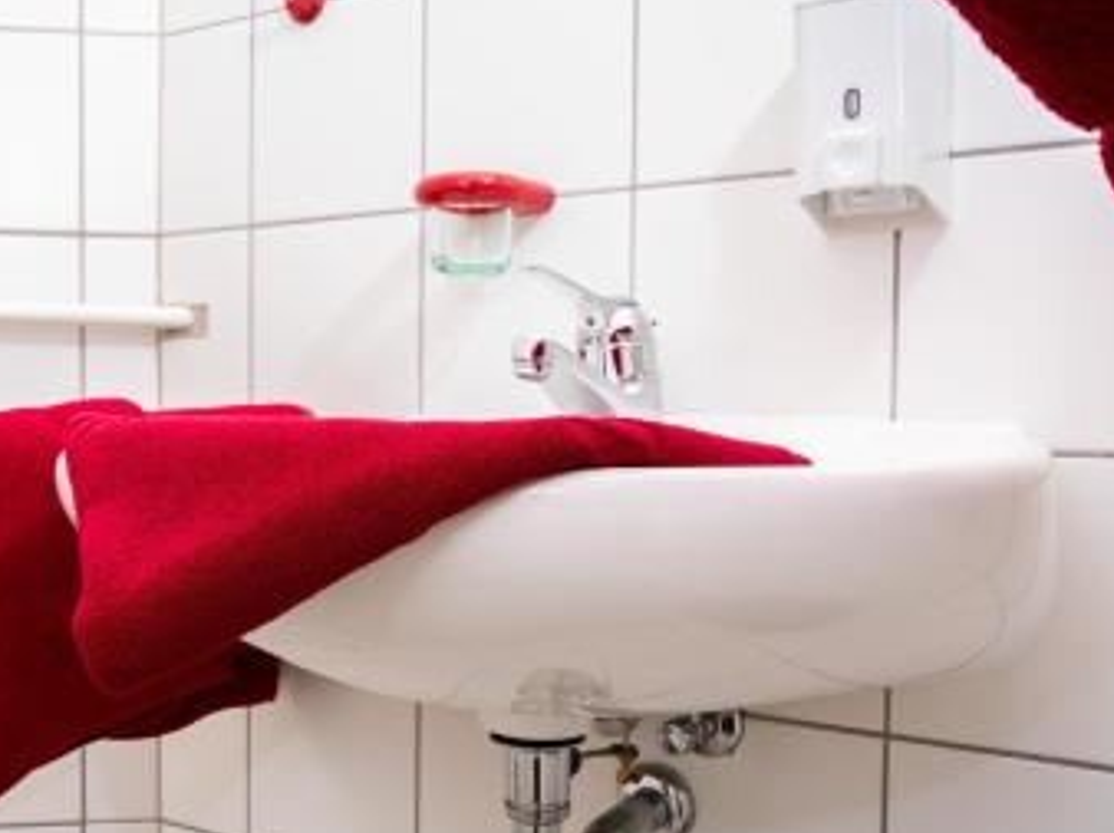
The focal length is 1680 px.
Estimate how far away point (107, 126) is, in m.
1.763
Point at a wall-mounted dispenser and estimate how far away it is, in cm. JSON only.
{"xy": [875, 103], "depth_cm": 125.0}
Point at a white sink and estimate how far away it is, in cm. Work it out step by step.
Position in the image: (706, 581)
Opposite edges: (265, 646), (1049, 521)
Span in the image = sqrt((1049 - 265)^2 + (646 - 521)^2) = 794 px
True span ≈ 45.9 cm
Distance from the camera = focal length * true span / span in the image = 1680 * 45.9 / 794 = 97.1 cm
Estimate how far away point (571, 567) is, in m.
0.951
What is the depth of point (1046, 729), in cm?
125.8
